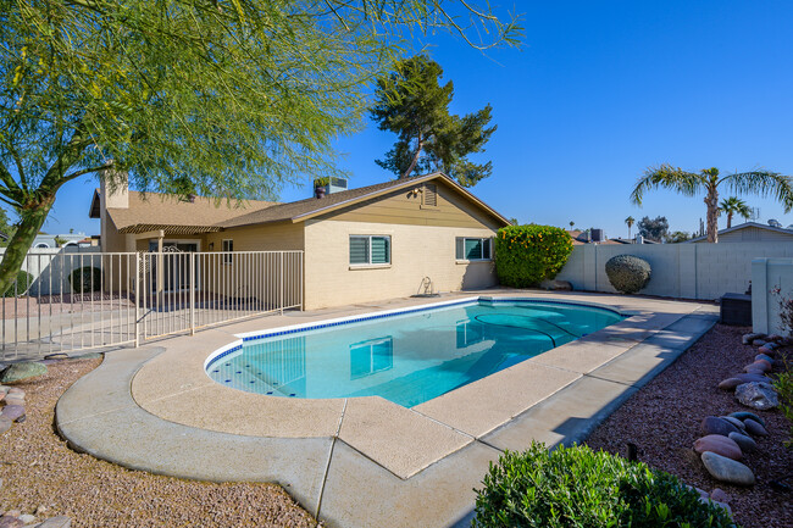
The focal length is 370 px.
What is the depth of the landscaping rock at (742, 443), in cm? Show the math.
Opposite edges: (733, 431), (754, 452)
Actual span ≈ 23.7 cm
Span in the image = sqrt((754 - 733)^2 + (452 - 431)^2) = 30 px
Depth = focal length * actual span / span in the image = 370 * 23.7 / 30 = 292.3 cm
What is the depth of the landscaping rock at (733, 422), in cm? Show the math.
Opposite edges: (722, 416), (745, 428)
Actual span ≈ 23.9 cm
Span in the image = sqrt((745 - 722)^2 + (428 - 416)^2) = 26 px
Depth = focal length * actual span / span in the image = 370 * 23.9 / 26 = 340.1 cm
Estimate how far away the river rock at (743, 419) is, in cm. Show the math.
Opposite edges: (726, 415), (764, 423)
Actual span ≈ 37.1 cm
Span in the image = sqrt((764 - 726)^2 + (423 - 415)^2) = 39 px
Depth = focal length * actual span / span in the image = 370 * 37.1 / 39 = 352.0 cm
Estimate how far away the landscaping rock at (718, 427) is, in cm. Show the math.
Opposite edges: (701, 425), (738, 428)
Actual span ≈ 33.2 cm
Span in the image = sqrt((738 - 701)^2 + (428 - 425)^2) = 37 px
Depth = focal length * actual span / span in the image = 370 * 33.2 / 37 = 332.0 cm
